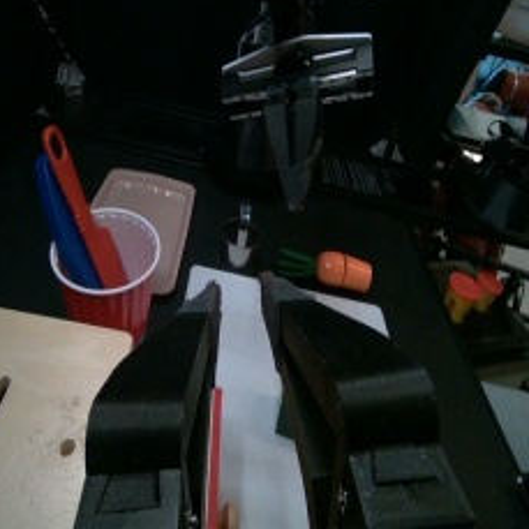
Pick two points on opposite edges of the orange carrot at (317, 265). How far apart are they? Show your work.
Real span ≈ 11.3 cm
Edges: (283, 258), (369, 276)
Span in the image = √((369 - 283)² + (276 - 258)²) = 88 px
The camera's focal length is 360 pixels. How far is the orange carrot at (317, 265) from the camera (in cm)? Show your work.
Distance = focal length · real span / span in the image = 360 · 11.3 / 88 = 46.2 cm
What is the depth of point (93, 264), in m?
0.321
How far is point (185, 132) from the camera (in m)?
0.682
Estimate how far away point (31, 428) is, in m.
0.203
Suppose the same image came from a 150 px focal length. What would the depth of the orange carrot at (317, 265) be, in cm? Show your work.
Distance = focal length · real span / span in the image = 150 · 11.3 / 88 = 19.3 cm
